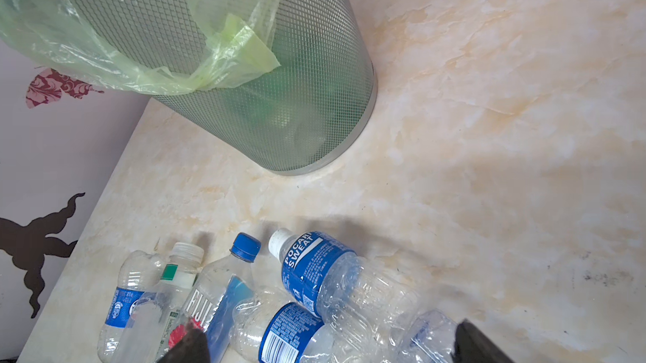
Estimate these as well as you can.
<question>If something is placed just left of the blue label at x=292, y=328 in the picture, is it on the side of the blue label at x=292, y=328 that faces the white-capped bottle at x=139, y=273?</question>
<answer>Yes.</answer>
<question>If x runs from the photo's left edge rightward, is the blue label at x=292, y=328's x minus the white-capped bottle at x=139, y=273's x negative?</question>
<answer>No.</answer>
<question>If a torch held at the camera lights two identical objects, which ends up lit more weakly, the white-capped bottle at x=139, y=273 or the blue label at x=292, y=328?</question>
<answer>The white-capped bottle.</answer>
